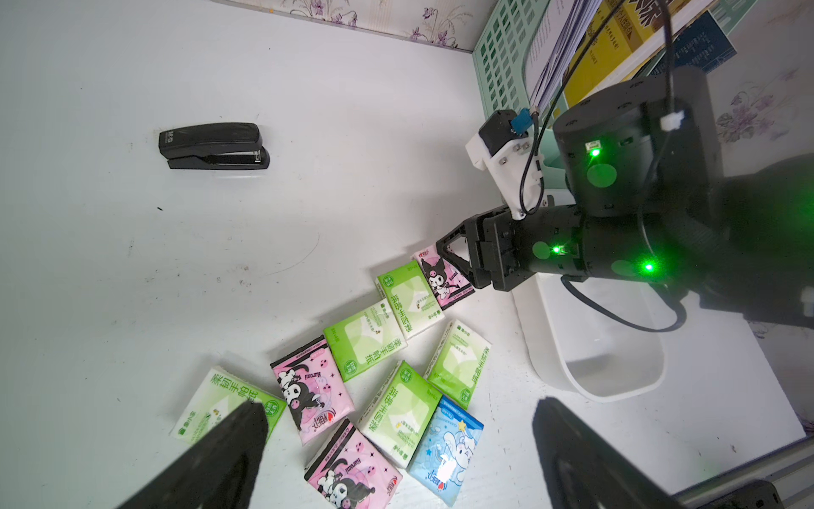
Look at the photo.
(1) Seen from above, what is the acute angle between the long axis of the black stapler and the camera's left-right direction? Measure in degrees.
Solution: 13°
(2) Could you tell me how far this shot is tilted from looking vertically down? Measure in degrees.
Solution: 27°
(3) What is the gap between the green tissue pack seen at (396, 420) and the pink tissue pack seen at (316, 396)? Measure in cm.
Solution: 1.1 cm
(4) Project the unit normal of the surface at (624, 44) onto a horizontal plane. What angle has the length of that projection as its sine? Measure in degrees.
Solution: 82°
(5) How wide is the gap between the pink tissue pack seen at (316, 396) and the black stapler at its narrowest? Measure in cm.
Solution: 20.7 cm
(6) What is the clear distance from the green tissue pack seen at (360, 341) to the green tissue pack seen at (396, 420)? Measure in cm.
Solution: 1.2 cm
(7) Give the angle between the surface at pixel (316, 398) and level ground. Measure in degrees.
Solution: 1°
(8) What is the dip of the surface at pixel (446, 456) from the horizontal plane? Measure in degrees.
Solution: 1°
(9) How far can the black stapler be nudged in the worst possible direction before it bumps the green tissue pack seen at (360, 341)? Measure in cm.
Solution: 20.1 cm
